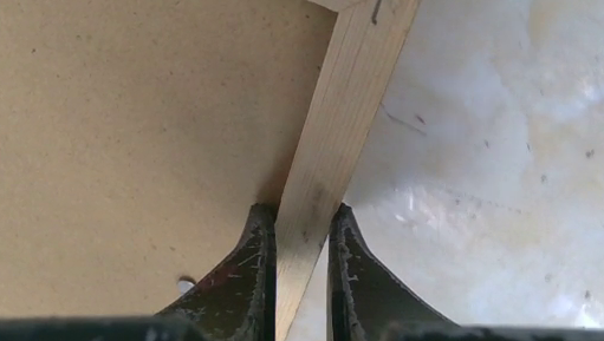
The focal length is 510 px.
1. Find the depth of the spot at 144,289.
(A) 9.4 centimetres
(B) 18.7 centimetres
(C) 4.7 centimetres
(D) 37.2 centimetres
B
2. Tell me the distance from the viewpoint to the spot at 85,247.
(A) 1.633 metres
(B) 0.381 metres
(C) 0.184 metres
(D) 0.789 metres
C
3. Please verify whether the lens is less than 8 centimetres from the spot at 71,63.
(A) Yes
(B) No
B
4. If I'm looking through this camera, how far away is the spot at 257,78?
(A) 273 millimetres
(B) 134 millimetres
B
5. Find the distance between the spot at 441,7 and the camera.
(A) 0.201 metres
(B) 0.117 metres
B
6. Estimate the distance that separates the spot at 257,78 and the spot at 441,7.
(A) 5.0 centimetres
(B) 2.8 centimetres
A
